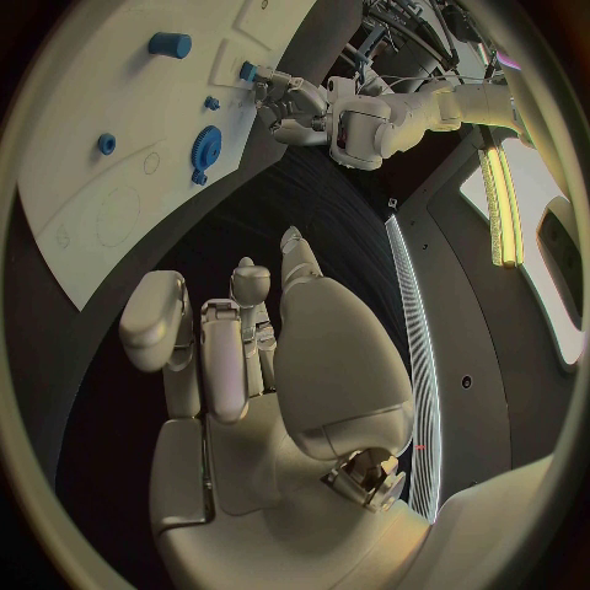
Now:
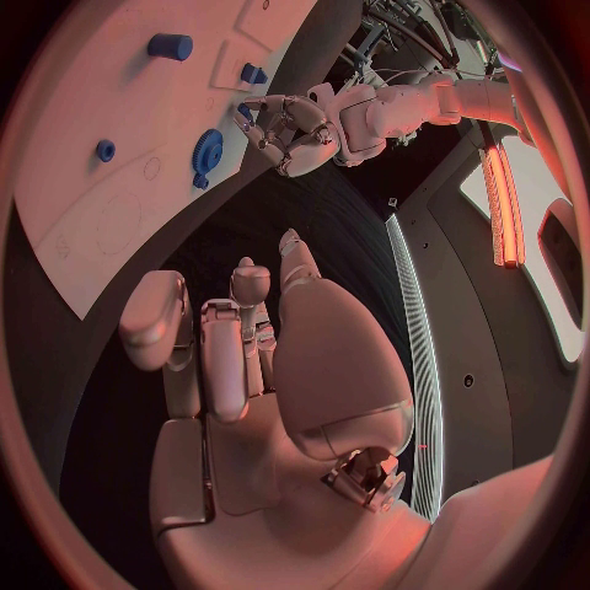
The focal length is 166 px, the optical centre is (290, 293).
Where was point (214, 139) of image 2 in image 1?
[213, 136]
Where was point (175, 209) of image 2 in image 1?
[173, 204]
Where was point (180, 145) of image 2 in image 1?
[179, 141]
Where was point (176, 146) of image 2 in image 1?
[175, 142]
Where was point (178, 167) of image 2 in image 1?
[178, 163]
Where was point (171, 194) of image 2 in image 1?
[170, 189]
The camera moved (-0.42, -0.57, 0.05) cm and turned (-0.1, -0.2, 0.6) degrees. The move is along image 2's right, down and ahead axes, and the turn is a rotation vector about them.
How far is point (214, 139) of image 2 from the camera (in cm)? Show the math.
Same point in image 1: (213, 136)
Lens distortion: too large to triangulate
Depth by eye: about 17.2 cm
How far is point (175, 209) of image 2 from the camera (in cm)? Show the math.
Same point in image 1: (173, 204)
Lens distortion: too large to triangulate
Depth by eye: about 19.0 cm
